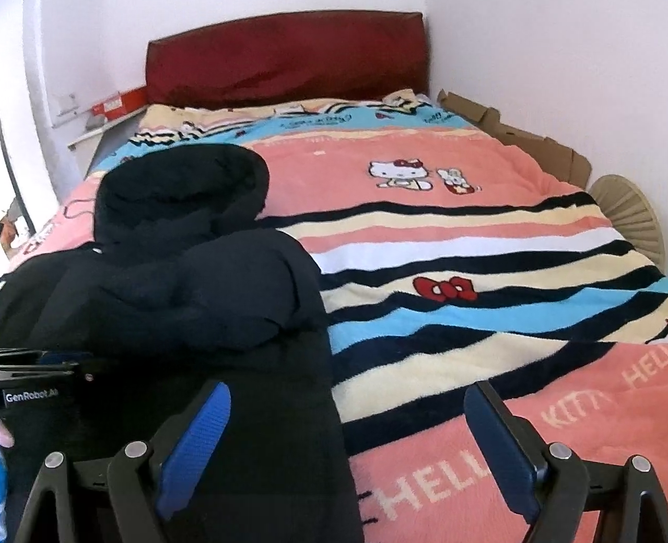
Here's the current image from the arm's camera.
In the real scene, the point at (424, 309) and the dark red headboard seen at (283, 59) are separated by 152.5cm, point to point.
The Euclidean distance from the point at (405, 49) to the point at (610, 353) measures 165.7cm.
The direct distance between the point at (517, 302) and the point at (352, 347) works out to 21.8cm.
